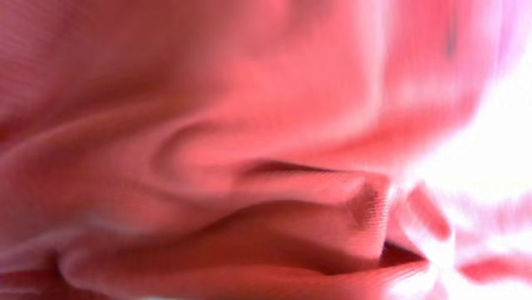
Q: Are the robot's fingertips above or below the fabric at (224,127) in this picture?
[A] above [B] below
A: B
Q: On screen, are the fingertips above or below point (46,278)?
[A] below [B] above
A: B
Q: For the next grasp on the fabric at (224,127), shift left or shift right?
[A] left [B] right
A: A
